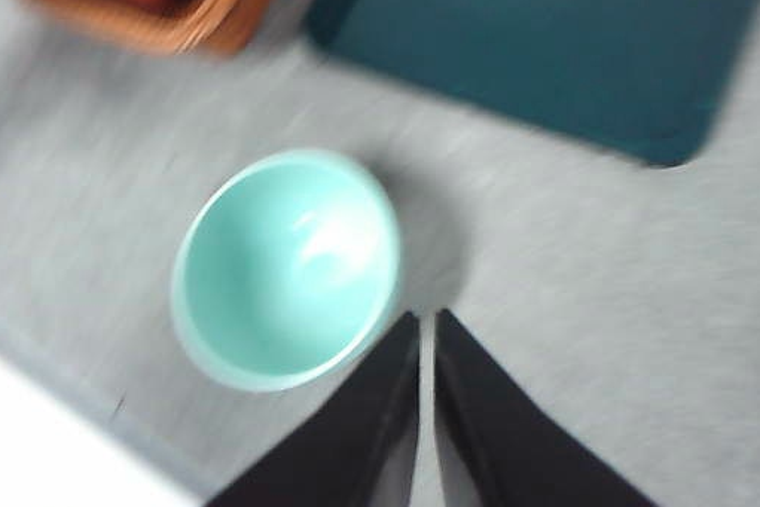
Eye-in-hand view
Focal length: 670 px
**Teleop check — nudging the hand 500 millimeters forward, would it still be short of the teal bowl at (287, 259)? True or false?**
False

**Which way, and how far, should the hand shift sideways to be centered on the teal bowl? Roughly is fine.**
80 millimeters to the left

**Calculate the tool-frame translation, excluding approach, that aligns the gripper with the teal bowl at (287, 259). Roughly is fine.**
80 millimeters to the left / 117 millimeters down

